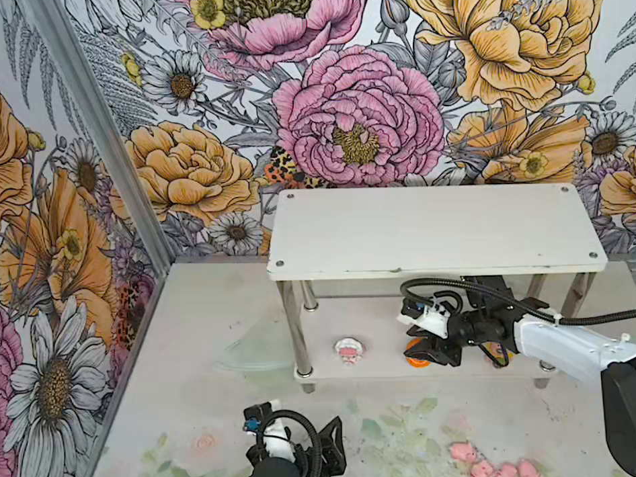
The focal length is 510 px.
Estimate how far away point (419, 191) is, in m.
1.113
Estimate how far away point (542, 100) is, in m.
0.975
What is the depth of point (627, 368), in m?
0.548
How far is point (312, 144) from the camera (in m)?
1.030
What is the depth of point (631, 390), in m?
0.537
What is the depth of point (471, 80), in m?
0.941
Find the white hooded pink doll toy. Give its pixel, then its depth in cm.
(349, 350), 92.2 cm
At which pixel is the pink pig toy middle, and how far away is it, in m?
(505, 475), 0.870 m
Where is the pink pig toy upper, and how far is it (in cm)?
(464, 451), 90.0 cm
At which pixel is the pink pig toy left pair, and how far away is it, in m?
(480, 471), 0.874 m
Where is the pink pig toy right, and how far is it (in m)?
(526, 470), 0.883 m
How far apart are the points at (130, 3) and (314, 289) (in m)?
0.566
